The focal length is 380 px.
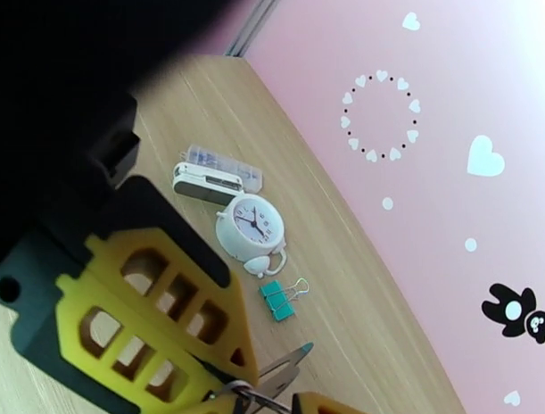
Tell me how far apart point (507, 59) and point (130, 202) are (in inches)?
23.97

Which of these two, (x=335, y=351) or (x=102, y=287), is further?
(x=335, y=351)

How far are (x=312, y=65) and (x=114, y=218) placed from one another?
0.734 m

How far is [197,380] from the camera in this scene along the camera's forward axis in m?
0.090

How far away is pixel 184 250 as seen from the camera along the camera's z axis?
0.090m

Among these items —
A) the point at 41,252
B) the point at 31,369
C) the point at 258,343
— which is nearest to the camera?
the point at 41,252

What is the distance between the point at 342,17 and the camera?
67.0 cm

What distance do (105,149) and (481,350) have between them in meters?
0.682

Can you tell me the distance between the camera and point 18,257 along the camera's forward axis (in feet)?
0.219

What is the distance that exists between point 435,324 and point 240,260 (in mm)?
396

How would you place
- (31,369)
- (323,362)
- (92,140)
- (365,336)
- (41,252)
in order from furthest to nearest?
1. (365,336)
2. (323,362)
3. (31,369)
4. (92,140)
5. (41,252)

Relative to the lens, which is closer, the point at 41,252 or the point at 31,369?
the point at 41,252

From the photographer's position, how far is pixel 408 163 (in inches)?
24.84

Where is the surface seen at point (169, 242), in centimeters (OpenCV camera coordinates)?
(-2.5, 0.8, 8.8)

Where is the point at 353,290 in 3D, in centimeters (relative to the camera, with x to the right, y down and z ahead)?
(13.3, 13.5, 59.3)

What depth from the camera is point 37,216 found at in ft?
0.222

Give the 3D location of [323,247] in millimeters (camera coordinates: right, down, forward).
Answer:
(83, 66, 611)

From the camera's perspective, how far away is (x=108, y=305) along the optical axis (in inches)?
3.02

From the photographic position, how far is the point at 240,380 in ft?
0.322

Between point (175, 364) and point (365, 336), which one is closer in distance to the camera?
point (175, 364)

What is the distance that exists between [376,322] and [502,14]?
1.836 ft

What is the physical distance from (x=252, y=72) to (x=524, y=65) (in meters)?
0.583

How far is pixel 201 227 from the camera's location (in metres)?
0.500
